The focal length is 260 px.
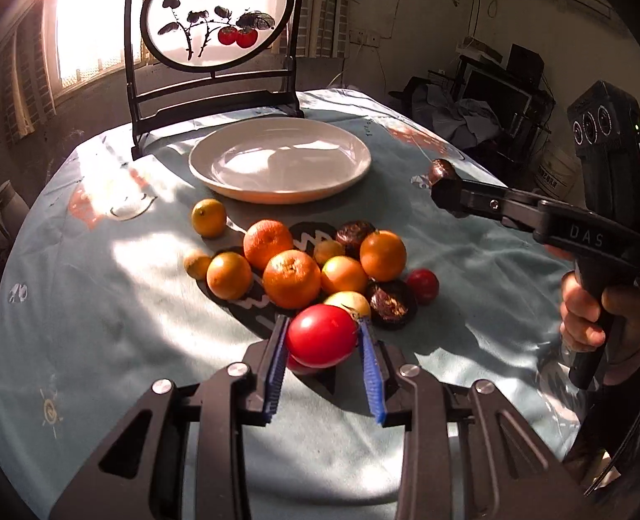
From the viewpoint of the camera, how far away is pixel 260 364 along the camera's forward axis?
0.275ft

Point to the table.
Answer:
(94,325)

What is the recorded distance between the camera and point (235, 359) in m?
0.17

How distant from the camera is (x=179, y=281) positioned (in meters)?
0.21

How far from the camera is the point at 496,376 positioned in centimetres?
17.1

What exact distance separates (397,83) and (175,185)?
4.602ft

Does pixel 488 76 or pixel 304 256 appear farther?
pixel 488 76

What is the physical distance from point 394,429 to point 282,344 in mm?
119

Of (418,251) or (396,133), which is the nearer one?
(418,251)

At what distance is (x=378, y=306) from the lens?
0.637 feet

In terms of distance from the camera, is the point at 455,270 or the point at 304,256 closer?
the point at 304,256

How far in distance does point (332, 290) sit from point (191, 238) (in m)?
0.16

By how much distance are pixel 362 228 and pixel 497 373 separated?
19.6cm

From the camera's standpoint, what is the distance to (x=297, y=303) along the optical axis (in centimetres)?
19.2

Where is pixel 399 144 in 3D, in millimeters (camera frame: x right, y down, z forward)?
(150, -217, 428)

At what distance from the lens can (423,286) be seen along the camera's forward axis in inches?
8.27

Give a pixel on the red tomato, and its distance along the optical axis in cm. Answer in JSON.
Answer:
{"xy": [321, 334], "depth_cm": 10.2}

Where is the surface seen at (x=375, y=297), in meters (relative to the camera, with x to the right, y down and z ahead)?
(0.044, 0.030, 0.199)

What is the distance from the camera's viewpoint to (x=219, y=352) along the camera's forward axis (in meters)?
0.17
